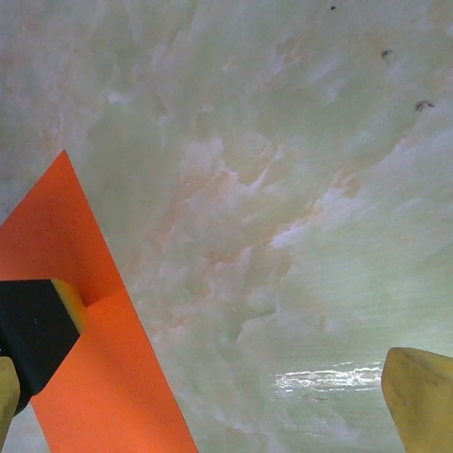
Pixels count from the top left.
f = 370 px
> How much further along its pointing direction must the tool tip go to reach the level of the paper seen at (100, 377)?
Close to 0.112 meters.
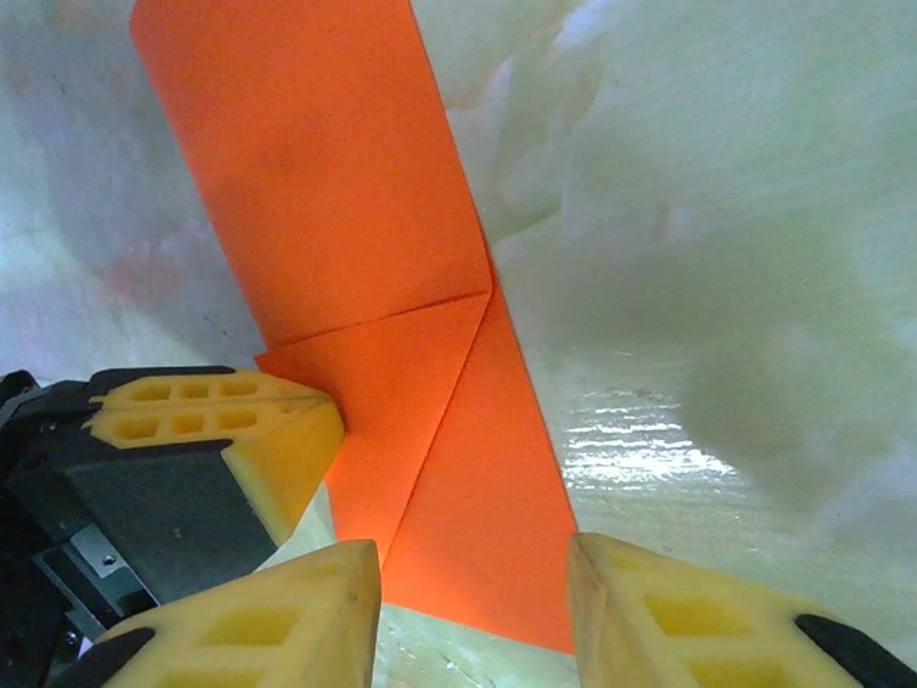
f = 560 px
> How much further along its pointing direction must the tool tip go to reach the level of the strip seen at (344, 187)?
Close to 0.073 meters.
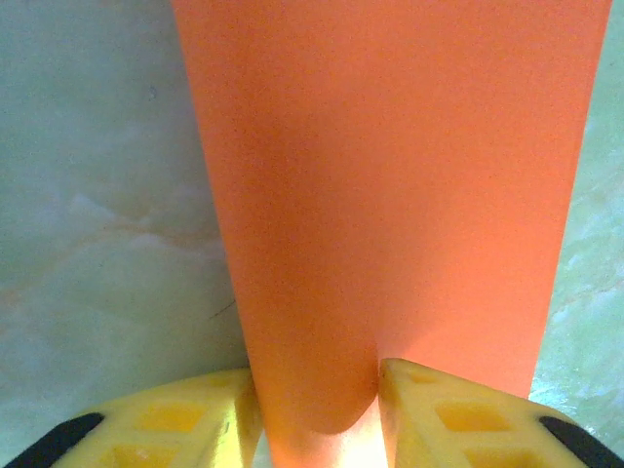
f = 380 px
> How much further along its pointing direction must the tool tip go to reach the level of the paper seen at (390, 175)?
Close to 0.005 meters.
